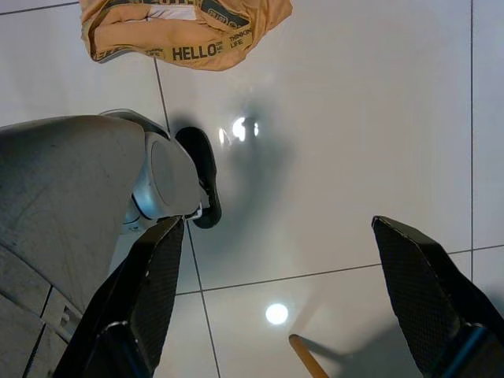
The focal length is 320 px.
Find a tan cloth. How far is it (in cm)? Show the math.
Pixel: (186, 31)
Endpoints: (82, 35), (264, 35)
Span in the image = 264 - 82 = 182 px
True span: about 31.4 cm
Depth = focal length * true span / span in the image = 320 * 31.4 / 182 = 55.2 cm
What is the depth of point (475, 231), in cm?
67.7
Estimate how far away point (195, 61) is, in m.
0.570
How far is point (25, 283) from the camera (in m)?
0.092
